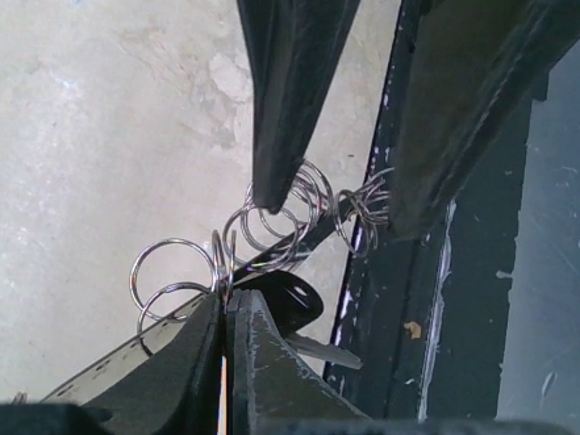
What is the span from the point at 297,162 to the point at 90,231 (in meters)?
0.294

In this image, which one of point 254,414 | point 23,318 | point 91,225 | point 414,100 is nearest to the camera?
point 254,414

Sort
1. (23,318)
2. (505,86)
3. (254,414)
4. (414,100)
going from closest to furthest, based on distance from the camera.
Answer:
(254,414) < (505,86) < (414,100) < (23,318)

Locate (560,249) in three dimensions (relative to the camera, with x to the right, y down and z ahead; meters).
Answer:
(0.192, 0.022, 0.408)

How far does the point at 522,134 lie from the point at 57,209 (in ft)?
1.126

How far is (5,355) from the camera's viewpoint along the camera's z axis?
34.6cm

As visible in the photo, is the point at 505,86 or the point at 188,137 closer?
the point at 505,86

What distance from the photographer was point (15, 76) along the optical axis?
1.314 ft

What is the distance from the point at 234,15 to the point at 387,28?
0.402ft

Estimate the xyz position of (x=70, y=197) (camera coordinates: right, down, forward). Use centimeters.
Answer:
(-15.1, -1.4, 38.0)

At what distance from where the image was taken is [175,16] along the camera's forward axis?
432 millimetres

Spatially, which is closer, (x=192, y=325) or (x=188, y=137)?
(x=192, y=325)

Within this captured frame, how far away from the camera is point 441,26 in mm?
127

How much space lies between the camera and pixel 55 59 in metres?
0.409

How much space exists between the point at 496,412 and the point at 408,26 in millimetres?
293

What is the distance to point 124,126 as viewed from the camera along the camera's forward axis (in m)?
0.400

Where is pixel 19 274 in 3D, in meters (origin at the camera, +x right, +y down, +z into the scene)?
(-0.177, 0.037, 0.361)

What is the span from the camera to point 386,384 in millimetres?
368

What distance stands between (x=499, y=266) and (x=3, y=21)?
0.405m

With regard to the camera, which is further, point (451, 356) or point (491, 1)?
point (451, 356)

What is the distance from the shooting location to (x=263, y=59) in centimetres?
12.4

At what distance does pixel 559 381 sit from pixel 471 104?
0.332 meters

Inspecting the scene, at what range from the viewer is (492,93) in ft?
0.350
